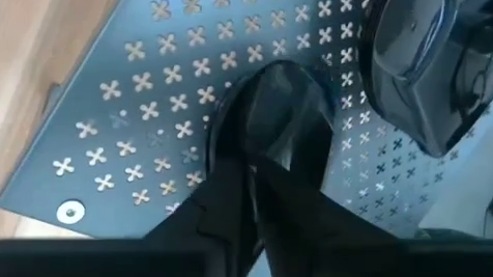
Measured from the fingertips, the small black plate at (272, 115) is 2.2 cm away.
